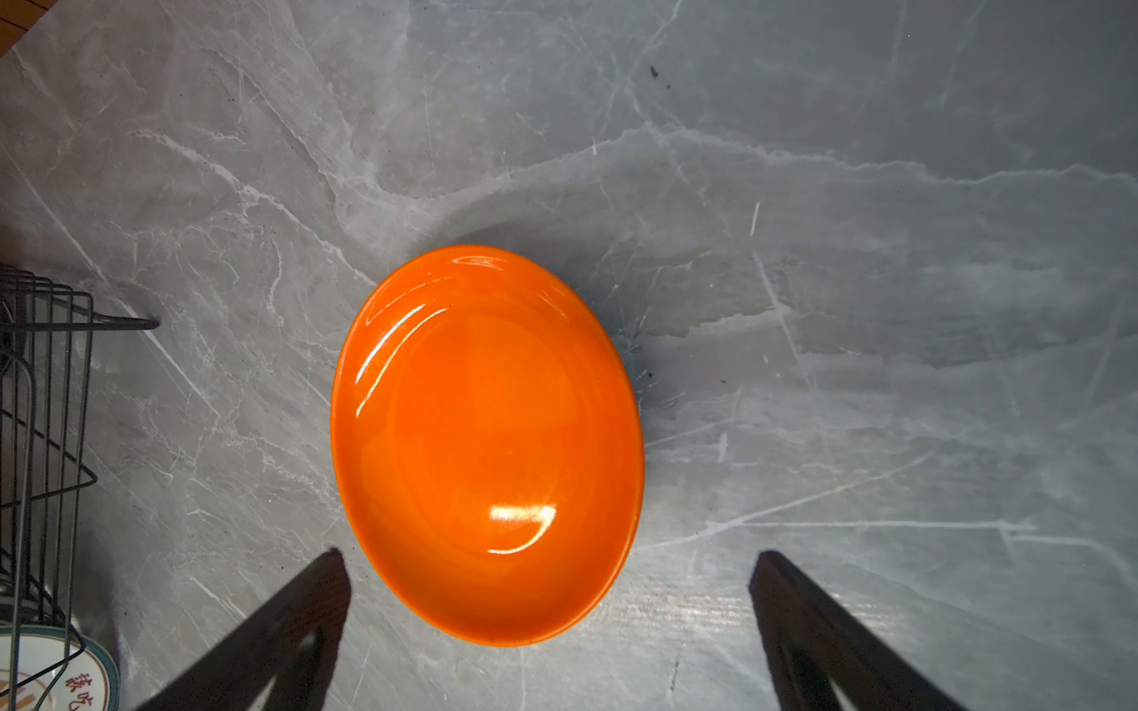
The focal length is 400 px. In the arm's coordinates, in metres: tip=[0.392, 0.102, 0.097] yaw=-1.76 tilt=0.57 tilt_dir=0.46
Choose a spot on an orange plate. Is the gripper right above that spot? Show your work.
Orange plate: at (488, 445)
Going straight down, the gripper lands at: (607, 484)
Error right in the image ≈ -0.060 m
Error up in the image ≈ 0.004 m
Image right, in the arm's axes = (cos(yaw), sin(yaw)) = (cos(-1.76), sin(-1.76)) = (-0.188, -0.982)
Image up, in the arm's axes = (-sin(yaw), cos(yaw)) = (0.982, -0.188)
Move = error right × image right + error up × image up = -0.060 × (-0.188, -0.982) + 0.004 × (0.982, -0.188) = (0.015, 0.058) m
Target = tip + move = (0.392, 0.102) + (0.015, 0.058) = (0.407, 0.160) m
Length of the move = √(0.015² + 0.058²) = 0.060 m
Lined up (within 0.02 m)? 0.060 ≥ 0.02, so no
